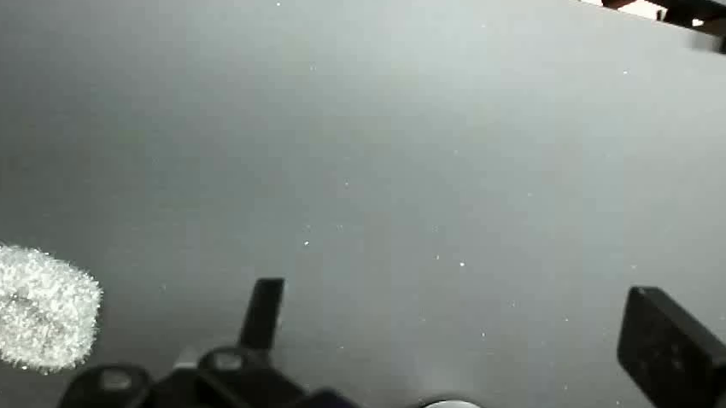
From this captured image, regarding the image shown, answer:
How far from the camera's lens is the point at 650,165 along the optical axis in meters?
0.507

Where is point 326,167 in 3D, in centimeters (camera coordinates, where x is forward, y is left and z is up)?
(45.7, 2.7, 2.6)

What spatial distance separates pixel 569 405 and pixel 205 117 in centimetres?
36.6

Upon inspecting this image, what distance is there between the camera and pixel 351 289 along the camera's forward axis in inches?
18.45

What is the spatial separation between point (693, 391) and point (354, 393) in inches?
14.57

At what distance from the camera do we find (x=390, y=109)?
462 mm

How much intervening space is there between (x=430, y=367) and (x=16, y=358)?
0.293 metres

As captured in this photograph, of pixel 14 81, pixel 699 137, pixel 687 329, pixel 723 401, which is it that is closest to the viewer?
pixel 723 401

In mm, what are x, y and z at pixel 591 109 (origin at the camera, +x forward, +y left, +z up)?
(493, -175, 72)

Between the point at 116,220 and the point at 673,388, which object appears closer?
the point at 673,388

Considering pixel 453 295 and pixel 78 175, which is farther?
pixel 453 295

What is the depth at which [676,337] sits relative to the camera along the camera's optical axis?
0.137 m

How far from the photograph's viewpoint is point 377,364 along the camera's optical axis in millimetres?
478

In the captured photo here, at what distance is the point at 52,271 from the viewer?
412mm

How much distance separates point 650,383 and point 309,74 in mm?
346

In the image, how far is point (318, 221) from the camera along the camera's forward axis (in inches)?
18.08

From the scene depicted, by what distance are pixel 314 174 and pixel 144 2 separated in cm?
16.3

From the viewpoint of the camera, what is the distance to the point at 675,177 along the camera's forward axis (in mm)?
512

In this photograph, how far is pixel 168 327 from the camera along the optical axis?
44.5 cm

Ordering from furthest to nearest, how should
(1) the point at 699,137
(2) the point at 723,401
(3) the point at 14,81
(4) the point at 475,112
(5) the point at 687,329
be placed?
1. (1) the point at 699,137
2. (4) the point at 475,112
3. (3) the point at 14,81
4. (5) the point at 687,329
5. (2) the point at 723,401

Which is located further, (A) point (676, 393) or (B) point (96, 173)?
(B) point (96, 173)

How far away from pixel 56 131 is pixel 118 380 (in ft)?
1.197

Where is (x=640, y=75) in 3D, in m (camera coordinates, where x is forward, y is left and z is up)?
(0.499, -0.213, 0.099)
